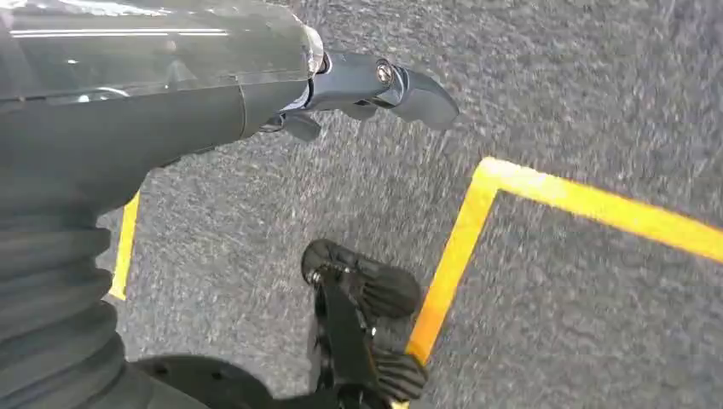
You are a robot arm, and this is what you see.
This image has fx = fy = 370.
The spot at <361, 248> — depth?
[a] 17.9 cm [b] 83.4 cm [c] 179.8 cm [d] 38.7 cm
[d] 38.7 cm

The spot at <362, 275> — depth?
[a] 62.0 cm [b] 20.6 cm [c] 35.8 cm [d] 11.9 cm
[c] 35.8 cm

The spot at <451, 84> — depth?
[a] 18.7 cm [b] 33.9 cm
[b] 33.9 cm

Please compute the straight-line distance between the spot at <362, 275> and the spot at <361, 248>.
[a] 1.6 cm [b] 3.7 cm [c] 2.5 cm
[b] 3.7 cm

